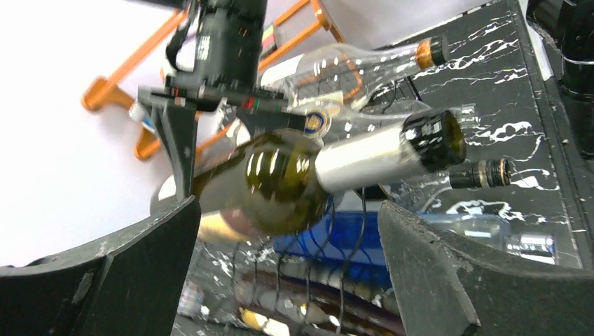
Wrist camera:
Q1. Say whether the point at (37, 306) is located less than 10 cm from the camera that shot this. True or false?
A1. true

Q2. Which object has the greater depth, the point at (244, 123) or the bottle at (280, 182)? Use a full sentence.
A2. Of the two, the point at (244, 123) and the bottle at (280, 182), the farther is the point at (244, 123).

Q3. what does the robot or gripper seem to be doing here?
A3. handling bottles on a rack

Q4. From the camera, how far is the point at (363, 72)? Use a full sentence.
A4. The distance from the camera to the point at (363, 72) is 35.5 cm.

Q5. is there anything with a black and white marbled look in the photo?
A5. yes, there's a dark surface with white marble-like veins.

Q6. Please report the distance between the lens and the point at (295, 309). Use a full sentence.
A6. The point at (295, 309) is at a depth of 33.6 cm.

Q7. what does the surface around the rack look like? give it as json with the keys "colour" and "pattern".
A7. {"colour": "black", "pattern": "white marble-like veins"}

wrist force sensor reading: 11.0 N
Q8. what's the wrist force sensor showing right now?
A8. 11.0 N

